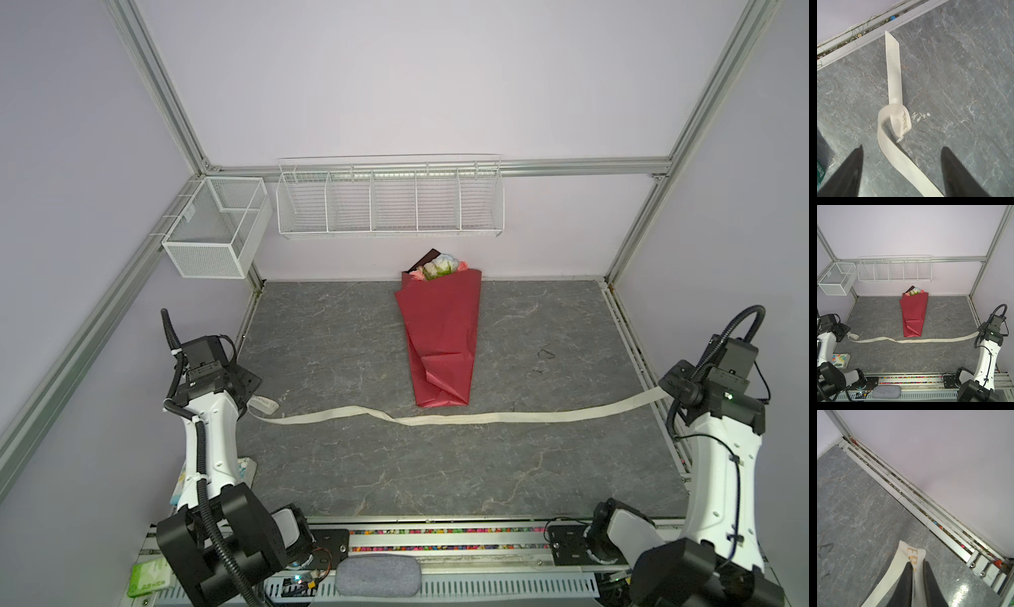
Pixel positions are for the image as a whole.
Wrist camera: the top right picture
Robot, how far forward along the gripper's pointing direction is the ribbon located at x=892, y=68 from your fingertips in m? Roughly 0.163 metres.
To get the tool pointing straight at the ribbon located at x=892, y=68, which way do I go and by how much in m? 0.008 metres left and 0.001 metres up should do it.
